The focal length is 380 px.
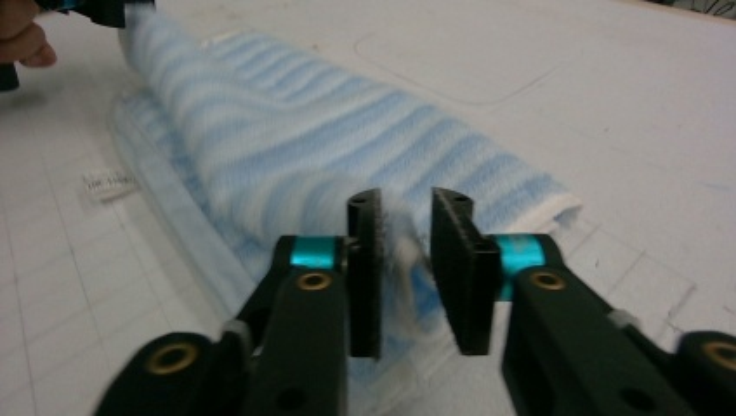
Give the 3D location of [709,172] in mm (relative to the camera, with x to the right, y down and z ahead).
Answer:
(170, -17, 186)

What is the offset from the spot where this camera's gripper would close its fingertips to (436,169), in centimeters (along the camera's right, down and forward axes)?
(2.5, -2.5, 7.2)

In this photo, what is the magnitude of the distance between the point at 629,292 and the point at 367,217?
4.83 inches

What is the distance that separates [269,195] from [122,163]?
0.11m

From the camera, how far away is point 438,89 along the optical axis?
25.7cm

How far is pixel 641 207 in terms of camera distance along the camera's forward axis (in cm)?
17.4

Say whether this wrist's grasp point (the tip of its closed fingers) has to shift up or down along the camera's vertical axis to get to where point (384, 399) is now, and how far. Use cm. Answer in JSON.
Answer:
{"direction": "down", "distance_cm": 5.7}

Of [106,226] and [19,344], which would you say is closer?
[19,344]

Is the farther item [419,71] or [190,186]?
[419,71]

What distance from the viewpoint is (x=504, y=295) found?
0.247 ft

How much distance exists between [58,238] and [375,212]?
0.19 m

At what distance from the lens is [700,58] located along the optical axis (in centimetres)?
26.3

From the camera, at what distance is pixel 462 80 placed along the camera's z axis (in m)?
0.26

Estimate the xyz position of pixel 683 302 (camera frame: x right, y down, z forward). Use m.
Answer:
(0.119, 0.036, 0.141)

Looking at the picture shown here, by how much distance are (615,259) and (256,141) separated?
18.0cm

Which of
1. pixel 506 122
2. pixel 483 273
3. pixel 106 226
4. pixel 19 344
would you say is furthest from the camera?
pixel 506 122

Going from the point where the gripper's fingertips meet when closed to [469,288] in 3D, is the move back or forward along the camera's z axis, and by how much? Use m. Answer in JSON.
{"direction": "back", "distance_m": 0.038}

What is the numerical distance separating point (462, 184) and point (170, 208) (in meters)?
0.14

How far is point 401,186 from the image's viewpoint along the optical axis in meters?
0.18

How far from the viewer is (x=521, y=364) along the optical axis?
0.212 ft

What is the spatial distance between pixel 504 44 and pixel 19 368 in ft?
1.13

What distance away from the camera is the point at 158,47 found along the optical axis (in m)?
0.23

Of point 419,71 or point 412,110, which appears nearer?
point 412,110

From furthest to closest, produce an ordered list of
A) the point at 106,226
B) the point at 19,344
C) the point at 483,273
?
the point at 106,226
the point at 19,344
the point at 483,273

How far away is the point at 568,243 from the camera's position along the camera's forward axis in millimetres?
162

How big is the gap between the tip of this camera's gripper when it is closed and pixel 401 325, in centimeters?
3.0

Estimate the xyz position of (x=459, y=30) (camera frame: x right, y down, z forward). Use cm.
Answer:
(7.8, -15.2, 32.1)
